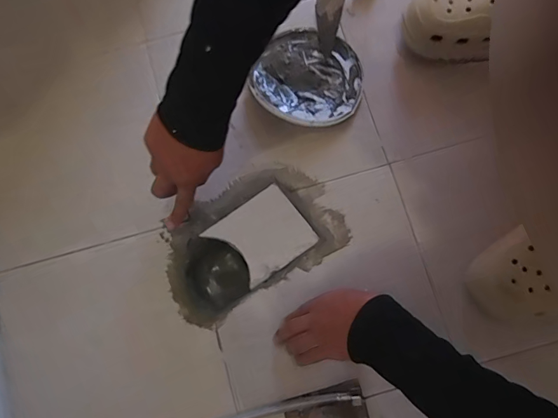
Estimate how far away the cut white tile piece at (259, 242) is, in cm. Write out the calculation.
Opposite edges: (203, 236), (275, 185)
Actual span ≈ 12.6 cm
Apparent span = √((275 − 203)² + (236 − 185)²) = 88 px
Focal length ≈ 380 px
Depth = focal length × actual span ÷ apparent span = 380 × 12.6 ÷ 88 = 54.4 cm
